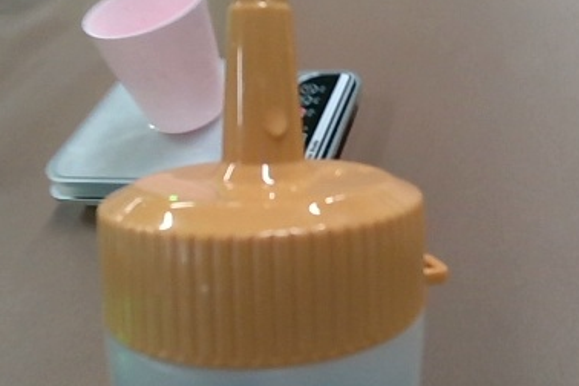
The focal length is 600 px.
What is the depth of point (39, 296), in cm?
37.1
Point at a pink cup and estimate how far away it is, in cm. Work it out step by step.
Pixel: (152, 32)
Opposite edges: (110, 68), (216, 45)
Size in pixels = √((216 - 110)² + (68 - 45)²) = 108 px
Physical size ≈ 6.7 cm
Distance from the camera = focal length · physical size / size in pixels = 600 · 6.7 / 108 = 37.2 cm
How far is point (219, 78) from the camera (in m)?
0.401
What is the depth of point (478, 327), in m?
0.291
